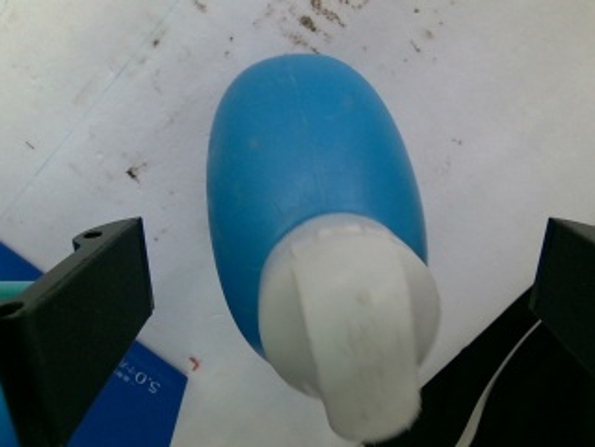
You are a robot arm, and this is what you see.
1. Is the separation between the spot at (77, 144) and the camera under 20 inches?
yes
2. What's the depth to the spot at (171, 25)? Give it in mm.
224 millimetres
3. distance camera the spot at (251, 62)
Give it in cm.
23.3 centimetres
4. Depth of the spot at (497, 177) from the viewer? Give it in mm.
266 millimetres
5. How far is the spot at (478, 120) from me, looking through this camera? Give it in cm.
25.4 centimetres
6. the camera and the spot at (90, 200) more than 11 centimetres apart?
yes
